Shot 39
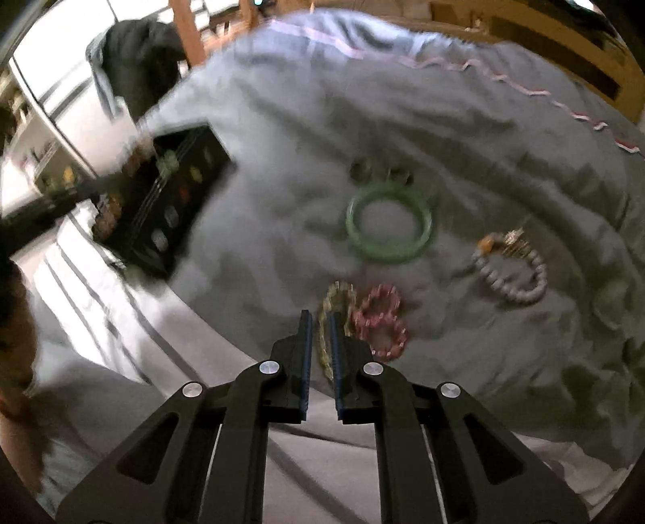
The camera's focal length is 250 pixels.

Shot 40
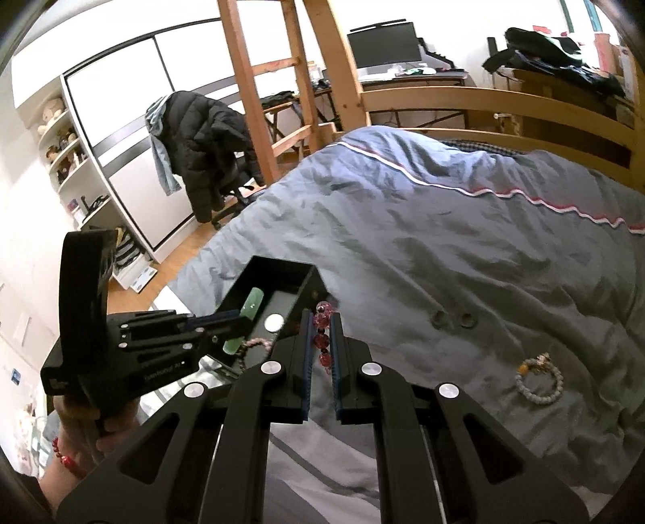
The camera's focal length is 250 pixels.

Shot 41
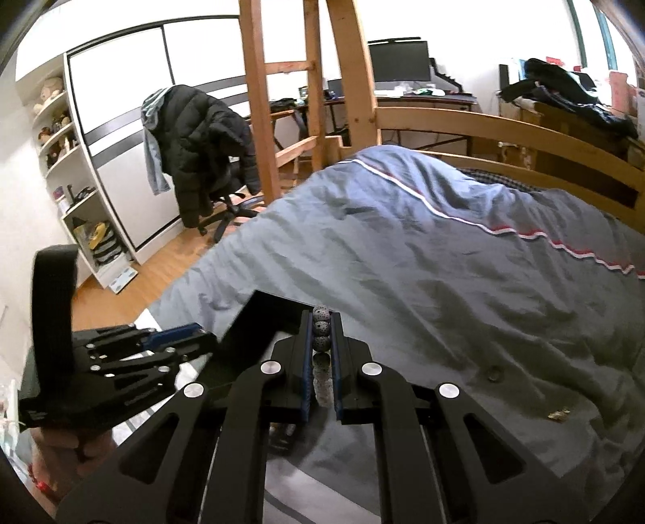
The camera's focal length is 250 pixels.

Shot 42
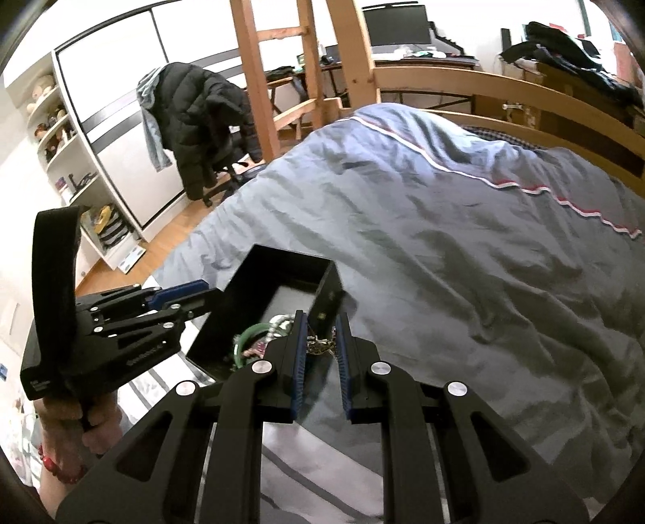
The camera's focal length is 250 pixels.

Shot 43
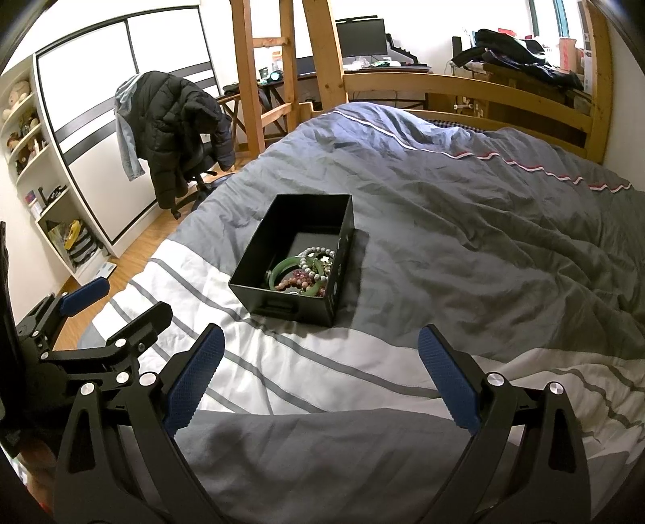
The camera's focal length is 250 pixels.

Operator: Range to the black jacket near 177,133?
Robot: 1.041 metres
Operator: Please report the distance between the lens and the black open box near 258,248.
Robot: 0.328 metres
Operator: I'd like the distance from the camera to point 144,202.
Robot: 1.668 metres
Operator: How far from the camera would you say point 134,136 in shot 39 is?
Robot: 0.325 metres
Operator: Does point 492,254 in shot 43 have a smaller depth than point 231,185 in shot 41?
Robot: yes
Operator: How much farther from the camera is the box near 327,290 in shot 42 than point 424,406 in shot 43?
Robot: 0.087 metres
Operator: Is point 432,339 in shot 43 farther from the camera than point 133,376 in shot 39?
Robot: no
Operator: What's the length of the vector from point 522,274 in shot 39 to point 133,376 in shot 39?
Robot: 0.378 metres
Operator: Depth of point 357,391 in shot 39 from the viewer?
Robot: 0.069 metres
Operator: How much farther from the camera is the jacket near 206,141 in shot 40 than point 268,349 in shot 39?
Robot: 0.956 metres
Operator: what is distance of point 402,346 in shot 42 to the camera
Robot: 0.252 metres
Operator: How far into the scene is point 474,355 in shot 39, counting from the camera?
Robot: 0.129 metres
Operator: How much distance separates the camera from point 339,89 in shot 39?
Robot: 0.295 metres
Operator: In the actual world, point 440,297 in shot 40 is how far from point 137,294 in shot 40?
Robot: 2.082 metres
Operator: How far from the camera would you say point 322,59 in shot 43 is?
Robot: 0.673 metres
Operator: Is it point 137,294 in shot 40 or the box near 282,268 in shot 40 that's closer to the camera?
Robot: the box near 282,268 in shot 40
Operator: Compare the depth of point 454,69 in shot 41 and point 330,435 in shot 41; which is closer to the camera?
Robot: point 330,435 in shot 41
